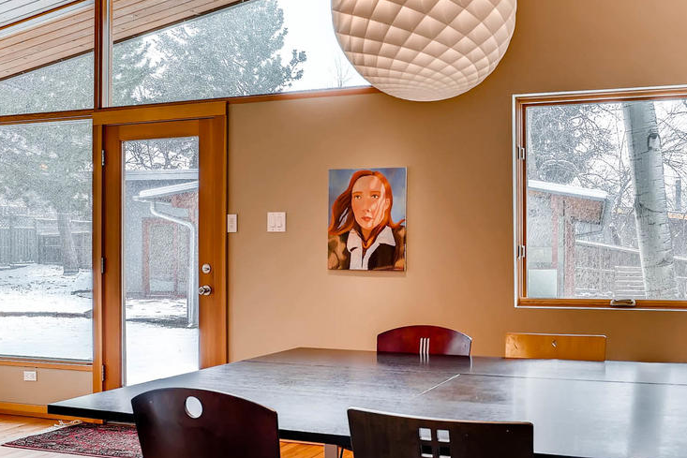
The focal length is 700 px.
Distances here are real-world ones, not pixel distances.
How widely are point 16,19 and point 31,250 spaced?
5.32ft

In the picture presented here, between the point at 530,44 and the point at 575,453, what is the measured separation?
2906 millimetres

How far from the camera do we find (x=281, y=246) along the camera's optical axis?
4.49 m

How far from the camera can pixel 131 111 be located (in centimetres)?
497

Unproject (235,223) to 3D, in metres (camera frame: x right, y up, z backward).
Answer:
(-0.65, 0.03, -4.64)

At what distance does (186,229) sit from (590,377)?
321cm

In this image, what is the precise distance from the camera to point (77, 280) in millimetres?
5226

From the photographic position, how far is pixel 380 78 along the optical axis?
214 cm

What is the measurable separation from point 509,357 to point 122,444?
8.87 feet

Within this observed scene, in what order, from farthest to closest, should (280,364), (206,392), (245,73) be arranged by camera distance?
(245,73) > (280,364) > (206,392)

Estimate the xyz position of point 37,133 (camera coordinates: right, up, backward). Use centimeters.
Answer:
(-211, 67, -545)

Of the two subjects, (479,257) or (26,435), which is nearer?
(479,257)

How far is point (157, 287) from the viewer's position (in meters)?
4.89

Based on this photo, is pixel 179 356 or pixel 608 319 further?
pixel 179 356

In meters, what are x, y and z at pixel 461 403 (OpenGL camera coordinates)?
(0.33, -0.49, -1.91)

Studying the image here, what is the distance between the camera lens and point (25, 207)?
5478 millimetres

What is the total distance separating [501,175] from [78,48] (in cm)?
314

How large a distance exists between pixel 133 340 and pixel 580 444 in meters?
3.99

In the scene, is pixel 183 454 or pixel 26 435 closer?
pixel 183 454

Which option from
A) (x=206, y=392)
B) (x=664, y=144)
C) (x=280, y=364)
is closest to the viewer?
(x=206, y=392)

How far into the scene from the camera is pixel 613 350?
11.7ft

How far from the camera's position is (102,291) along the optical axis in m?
5.07

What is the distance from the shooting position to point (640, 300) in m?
3.56
